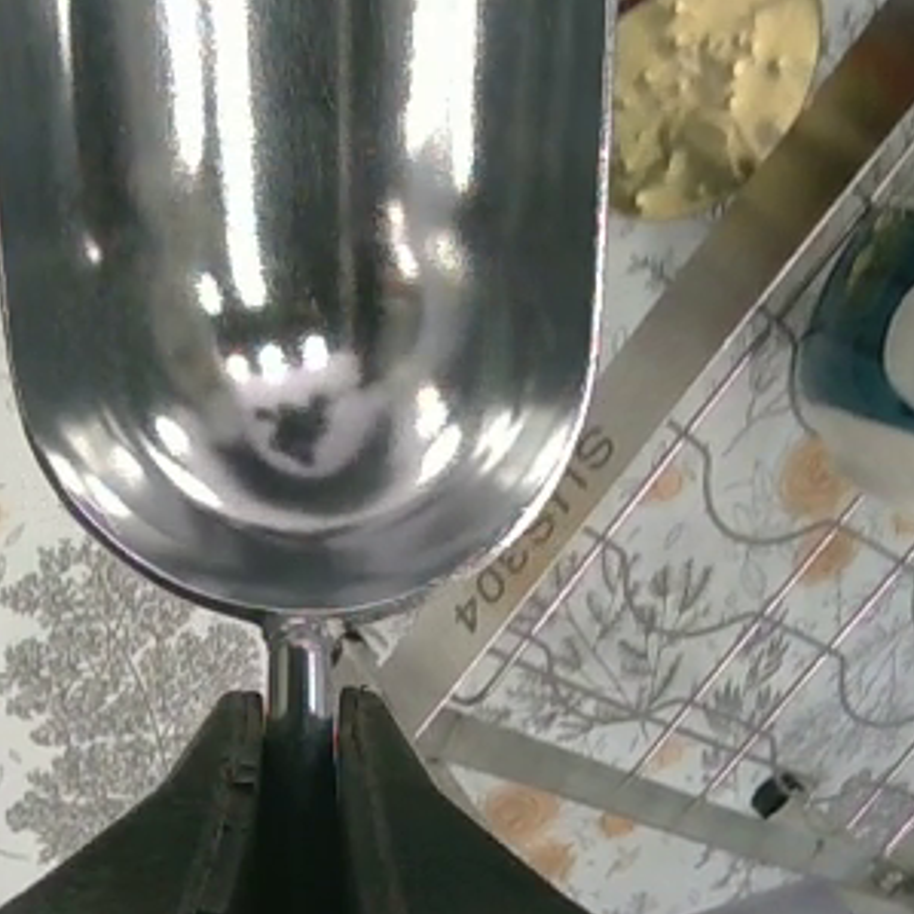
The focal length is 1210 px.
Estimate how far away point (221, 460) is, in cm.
11.9
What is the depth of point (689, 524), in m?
0.43
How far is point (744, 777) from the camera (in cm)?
46.1
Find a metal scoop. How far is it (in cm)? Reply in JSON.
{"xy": [291, 53], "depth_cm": 10.7}
